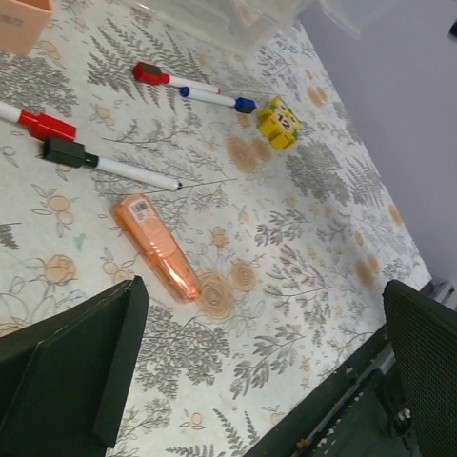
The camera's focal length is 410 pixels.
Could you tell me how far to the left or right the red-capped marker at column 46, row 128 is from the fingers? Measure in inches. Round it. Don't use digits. Five inches left
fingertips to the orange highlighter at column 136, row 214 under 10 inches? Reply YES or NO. YES
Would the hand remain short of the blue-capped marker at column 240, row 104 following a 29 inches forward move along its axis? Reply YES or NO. NO
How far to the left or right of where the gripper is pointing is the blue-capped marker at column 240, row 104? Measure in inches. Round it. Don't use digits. One inch left
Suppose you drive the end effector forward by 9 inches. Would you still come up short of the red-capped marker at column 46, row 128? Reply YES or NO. NO
